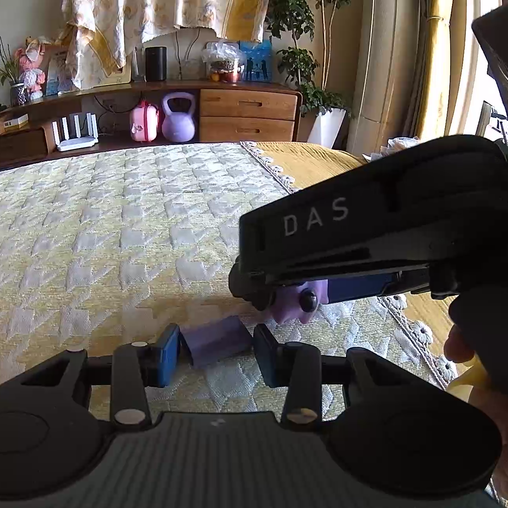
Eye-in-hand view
If the blue-purple knobbly toy at column 294, row 302 were moved halfway toward the small purple block at column 211, row 342, would it then be left of the small purple block at column 211, row 342 in the camera's view? Answer: no
If a zoomed-in crop is centered on the small purple block at column 211, row 342 and I want it on the blue-purple knobbly toy at column 294, row 302 instead, which way do I slide the crop, left or right? Answer: right
